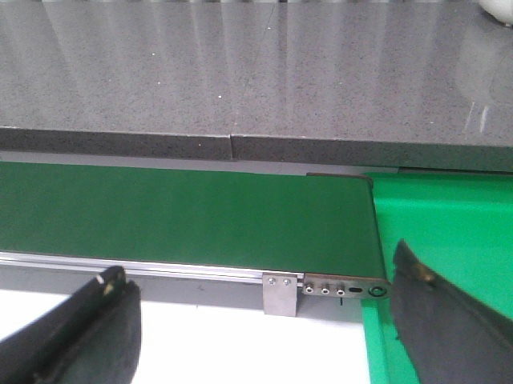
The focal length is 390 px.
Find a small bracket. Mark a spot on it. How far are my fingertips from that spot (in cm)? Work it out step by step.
Where the fingertips would meet: pixel (263, 290), depth ≈ 11.7 cm
Small bracket: pixel (280, 286), depth ≈ 38.4 cm
Ahead = object depth − fingertip depth = 38.4 − 11.7 = 26.7 cm
Right of the fingertips ≈ 2.3 cm
Down from the fingertips ≈ 6.9 cm
Total distance = √(ahead² + right² + down²) = √(26.7² + 2.3² + 6.9²) = 27.7 cm
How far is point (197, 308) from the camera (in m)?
0.43
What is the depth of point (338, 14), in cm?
94.0
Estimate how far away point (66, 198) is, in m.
0.47
